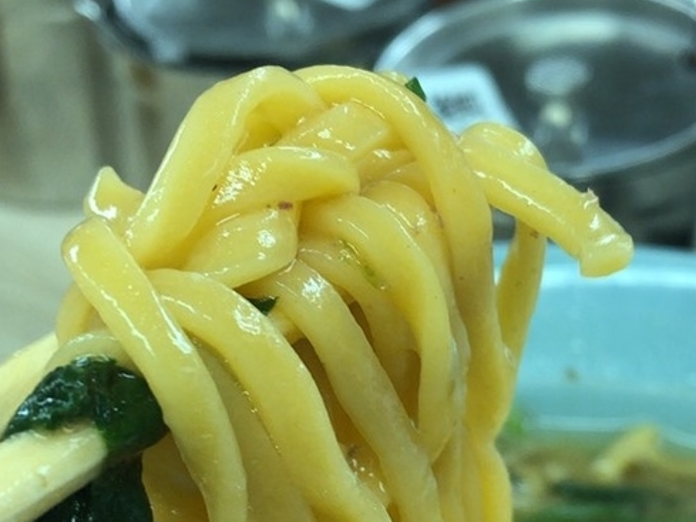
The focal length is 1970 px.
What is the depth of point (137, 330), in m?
0.281
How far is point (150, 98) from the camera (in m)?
0.469
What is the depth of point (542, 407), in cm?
43.2
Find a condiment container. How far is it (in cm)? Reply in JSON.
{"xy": [595, 73], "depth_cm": 50.0}
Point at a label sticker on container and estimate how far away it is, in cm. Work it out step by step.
Pixel: (464, 97)
Edges: (414, 76), (517, 123)
Apparent size = √((517 − 414)² + (123 − 76)²) = 113 px
Actual size ≈ 2.8 cm
Distance = focal length × actual size ÷ apparent size = 1970 × 2.8 ÷ 113 = 48.8 cm
